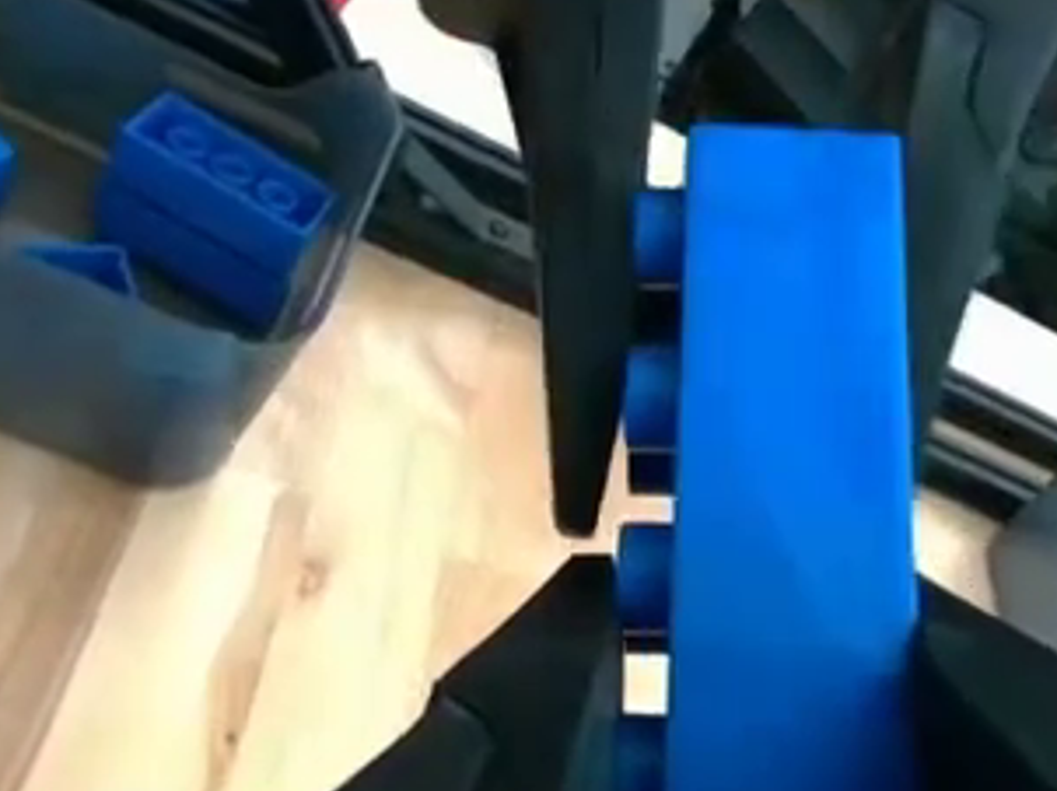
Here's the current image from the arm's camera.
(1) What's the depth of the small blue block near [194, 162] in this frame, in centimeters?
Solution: Around 35.8 cm.
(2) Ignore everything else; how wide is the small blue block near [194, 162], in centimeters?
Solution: Around 3.4 cm.
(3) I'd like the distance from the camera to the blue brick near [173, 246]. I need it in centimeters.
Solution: Around 36.9 cm.
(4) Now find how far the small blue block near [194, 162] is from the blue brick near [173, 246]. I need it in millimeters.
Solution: Around 30 mm.
